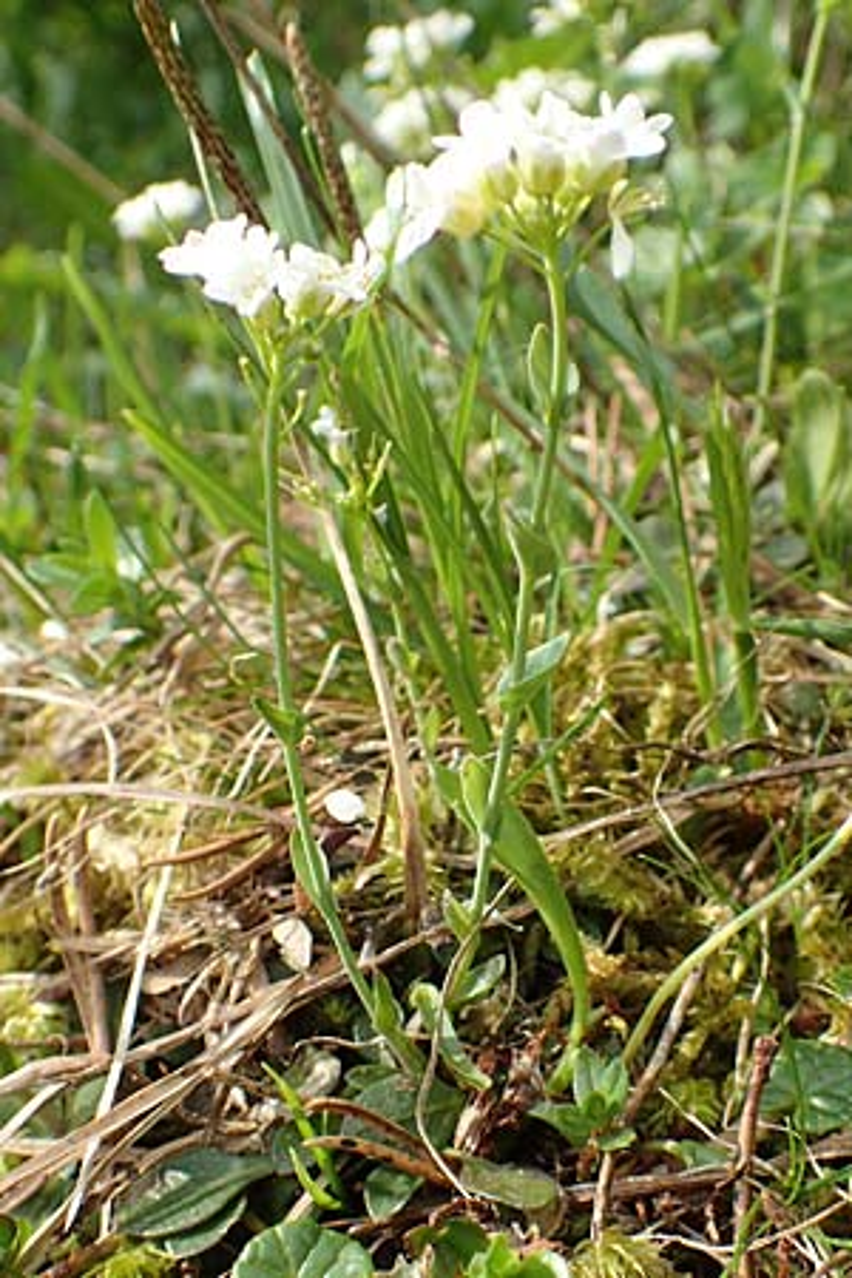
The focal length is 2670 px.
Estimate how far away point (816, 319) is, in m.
0.509
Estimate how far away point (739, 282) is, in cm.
53.6
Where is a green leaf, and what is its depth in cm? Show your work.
Position in the image: (276, 163)
Endpoints: (248, 58), (302, 242)
Span in the image = sqrt((302 - 248)^2 + (242 - 58)^2) = 192 px
Real span ≈ 3.0 cm
Depth = focal length * real span / span in the image = 2670 * 3.0 / 192 = 41.7 cm
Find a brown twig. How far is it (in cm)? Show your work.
Position in the image: (643, 1094)
Endpoints: (592, 1236), (697, 969)
Span in the image = sqrt((697 - 592)^2 + (1236 - 969)^2) = 287 px
Real span ≈ 3.8 cm
Depth = focal length * real span / span in the image = 2670 * 3.8 / 287 = 35.4 cm
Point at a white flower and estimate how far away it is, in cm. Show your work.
Position in the image: (518, 171)
Endpoints: (370, 222), (668, 126)
Span in the image = sqrt((668 - 370)^2 + (222 - 126)^2) = 313 px
Real span ≈ 3.7 cm
Depth = focal length * real span / span in the image = 2670 * 3.7 / 313 = 31.6 cm
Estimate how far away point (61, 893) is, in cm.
40.4
